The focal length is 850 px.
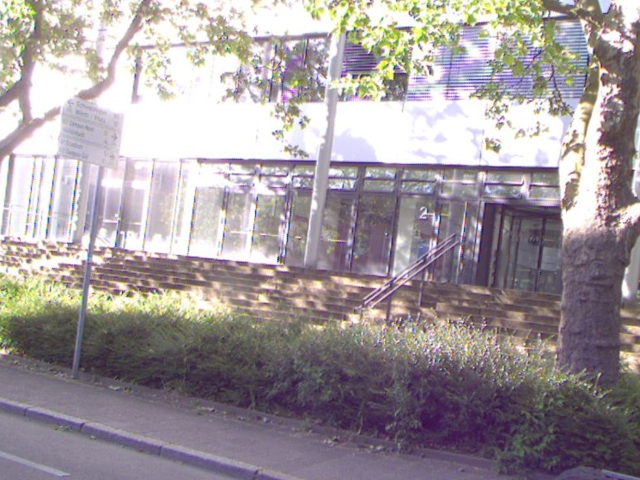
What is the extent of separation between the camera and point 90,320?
480 inches

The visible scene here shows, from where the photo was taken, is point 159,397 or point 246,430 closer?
point 246,430

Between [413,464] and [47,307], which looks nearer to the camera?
[413,464]

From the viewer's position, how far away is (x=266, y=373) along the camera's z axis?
1010 cm

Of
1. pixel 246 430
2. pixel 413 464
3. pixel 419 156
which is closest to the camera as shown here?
pixel 413 464

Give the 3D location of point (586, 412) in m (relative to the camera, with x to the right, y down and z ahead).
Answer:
(2.57, 1.60, 8.05)

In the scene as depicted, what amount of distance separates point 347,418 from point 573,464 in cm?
251

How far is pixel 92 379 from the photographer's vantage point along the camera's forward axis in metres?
11.3

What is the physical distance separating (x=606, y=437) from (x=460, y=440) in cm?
155

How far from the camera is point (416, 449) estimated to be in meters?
8.67

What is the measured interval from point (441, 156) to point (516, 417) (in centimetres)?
1557

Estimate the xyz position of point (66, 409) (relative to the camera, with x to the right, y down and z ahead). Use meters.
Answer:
(-2.79, 1.80, 9.27)

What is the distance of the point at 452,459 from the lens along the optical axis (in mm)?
8447

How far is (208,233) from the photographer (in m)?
28.6

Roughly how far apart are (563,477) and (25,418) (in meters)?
5.53

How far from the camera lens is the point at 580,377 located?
8.36 metres

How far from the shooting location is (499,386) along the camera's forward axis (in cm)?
838

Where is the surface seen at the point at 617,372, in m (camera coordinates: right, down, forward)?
(3.03, 1.30, 8.54)

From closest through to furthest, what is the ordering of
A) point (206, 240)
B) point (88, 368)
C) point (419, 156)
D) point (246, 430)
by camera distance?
1. point (246, 430)
2. point (88, 368)
3. point (419, 156)
4. point (206, 240)

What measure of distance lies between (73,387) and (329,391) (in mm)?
3480

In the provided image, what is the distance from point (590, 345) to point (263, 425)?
367 centimetres

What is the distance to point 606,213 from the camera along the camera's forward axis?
861 centimetres

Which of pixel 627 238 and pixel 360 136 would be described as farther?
pixel 360 136
